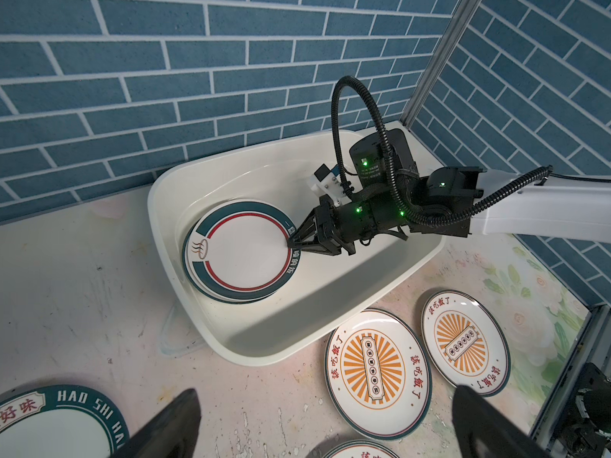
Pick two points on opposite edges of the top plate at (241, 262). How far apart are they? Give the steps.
Physical size ≈ 17.4 cm
Edge pixels: (230, 201), (250, 301)
Size in the image = sqrt((250 - 230)^2 + (301 - 201)^2) = 102 px
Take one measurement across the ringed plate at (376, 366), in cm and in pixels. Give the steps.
Physical size ≈ 17.5 cm
Edge pixels: (334, 403), (423, 349)
Size in the image = sqrt((423 - 334)^2 + (403 - 349)^2) = 104 px
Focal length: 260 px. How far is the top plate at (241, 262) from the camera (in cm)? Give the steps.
Distance = focal length * physical size / size in the image = 260 * 17.4 / 102 = 44.4 cm
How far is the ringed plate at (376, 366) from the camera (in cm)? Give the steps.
Distance = focal length * physical size / size in the image = 260 * 17.5 / 104 = 43.8 cm
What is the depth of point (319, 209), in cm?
38.7
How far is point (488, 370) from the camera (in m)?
0.471
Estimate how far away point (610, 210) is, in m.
0.227
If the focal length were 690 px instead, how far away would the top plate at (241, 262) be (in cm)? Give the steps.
Distance = focal length * physical size / size in the image = 690 * 17.4 / 102 = 117.7 cm
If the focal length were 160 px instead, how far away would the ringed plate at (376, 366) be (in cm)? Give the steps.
Distance = focal length * physical size / size in the image = 160 * 17.5 / 104 = 26.9 cm
